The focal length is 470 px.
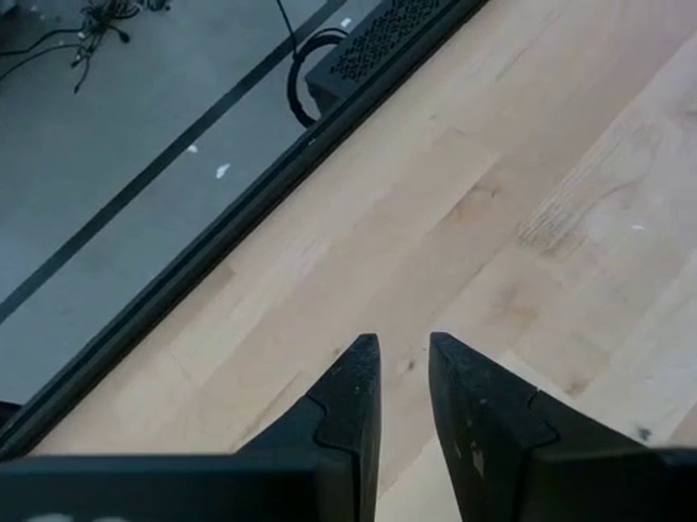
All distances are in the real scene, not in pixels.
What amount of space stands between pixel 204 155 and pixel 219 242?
4.628 ft

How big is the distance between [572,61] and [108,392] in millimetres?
448

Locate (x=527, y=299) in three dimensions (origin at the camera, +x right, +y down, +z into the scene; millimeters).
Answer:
(117, 25, 303)

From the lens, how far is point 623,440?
0.059 meters

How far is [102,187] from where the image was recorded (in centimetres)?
174.1

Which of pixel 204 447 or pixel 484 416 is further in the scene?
pixel 204 447

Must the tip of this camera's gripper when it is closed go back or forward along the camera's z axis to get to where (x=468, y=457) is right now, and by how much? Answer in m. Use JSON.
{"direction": "back", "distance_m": 0.030}

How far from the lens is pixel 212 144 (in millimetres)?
1687

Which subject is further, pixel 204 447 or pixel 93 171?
pixel 93 171

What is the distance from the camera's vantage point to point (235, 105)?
174.0 cm

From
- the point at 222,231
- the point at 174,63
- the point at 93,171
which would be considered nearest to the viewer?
the point at 222,231

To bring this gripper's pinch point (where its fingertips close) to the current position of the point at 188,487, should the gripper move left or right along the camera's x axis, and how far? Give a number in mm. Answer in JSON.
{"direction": "left", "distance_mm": 24}

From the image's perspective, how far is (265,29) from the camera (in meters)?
1.895

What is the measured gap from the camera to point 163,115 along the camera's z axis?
72.03 inches

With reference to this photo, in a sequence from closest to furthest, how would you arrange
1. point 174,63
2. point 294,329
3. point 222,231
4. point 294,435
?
point 294,435 → point 294,329 → point 222,231 → point 174,63

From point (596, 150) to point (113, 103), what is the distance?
2.053 metres

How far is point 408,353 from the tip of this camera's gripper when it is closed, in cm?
20.5

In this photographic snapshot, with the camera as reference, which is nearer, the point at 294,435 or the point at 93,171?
the point at 294,435

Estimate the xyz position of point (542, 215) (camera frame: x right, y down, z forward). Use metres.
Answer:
(0.135, -0.032, 0.326)

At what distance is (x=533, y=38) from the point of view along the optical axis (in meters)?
0.397

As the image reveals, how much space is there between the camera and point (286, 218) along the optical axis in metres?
0.380

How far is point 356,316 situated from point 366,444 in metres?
0.263

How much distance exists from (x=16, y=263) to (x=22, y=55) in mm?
1223

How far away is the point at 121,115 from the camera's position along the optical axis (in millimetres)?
1900

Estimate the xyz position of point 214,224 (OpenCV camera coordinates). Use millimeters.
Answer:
(-107, -29, 376)

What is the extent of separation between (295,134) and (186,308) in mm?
1318

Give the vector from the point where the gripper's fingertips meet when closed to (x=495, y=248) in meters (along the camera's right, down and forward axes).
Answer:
(0.090, -0.029, 0.215)
